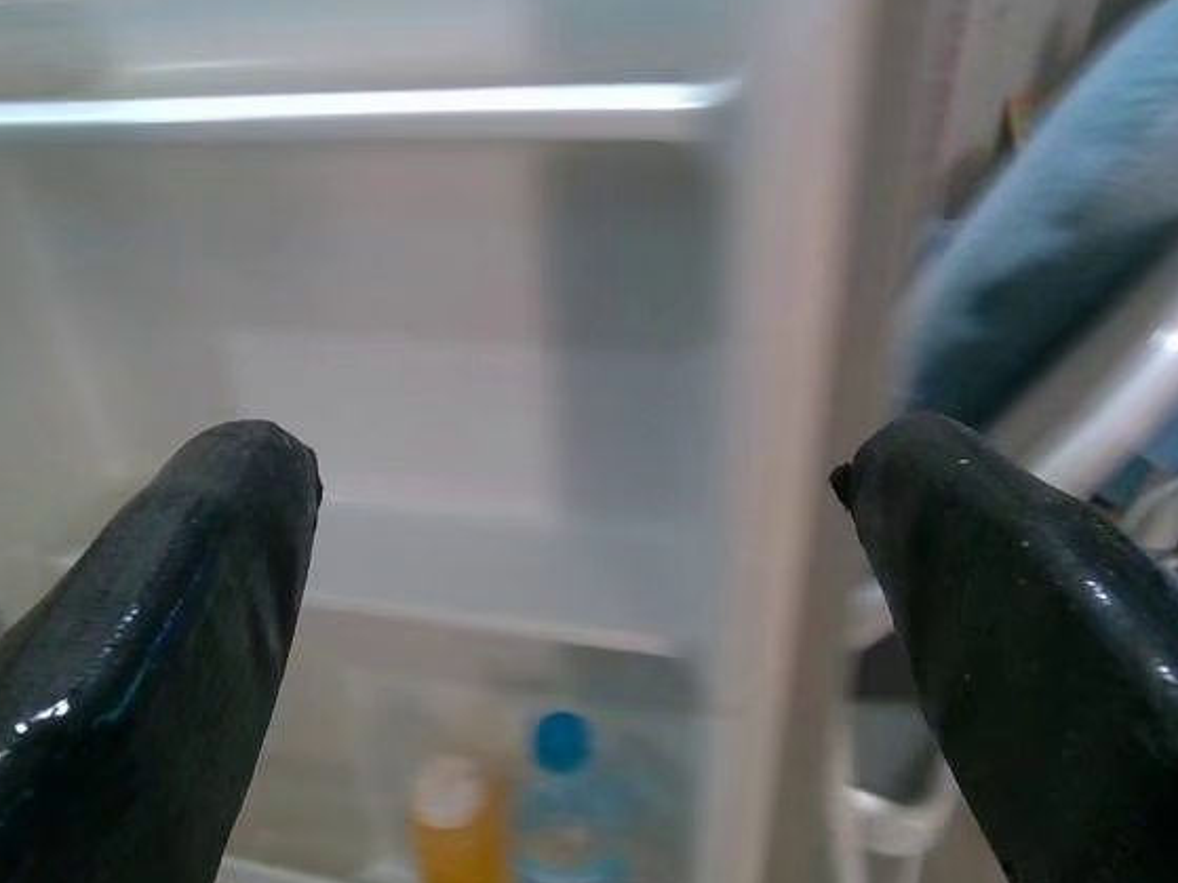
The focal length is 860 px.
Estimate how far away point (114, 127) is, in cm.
27.3
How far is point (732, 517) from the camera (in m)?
0.287
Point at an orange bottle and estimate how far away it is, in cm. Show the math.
Location: (456, 833)
Edge pixels: (411, 842), (505, 834)
Size in pixels = √((505 − 411)² + (842 − 834)²) = 94 px
Real size ≈ 5.2 cm
Distance from the camera = focal length × real size / size in pixels = 860 × 5.2 / 94 = 47.6 cm
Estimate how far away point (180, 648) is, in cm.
6.3
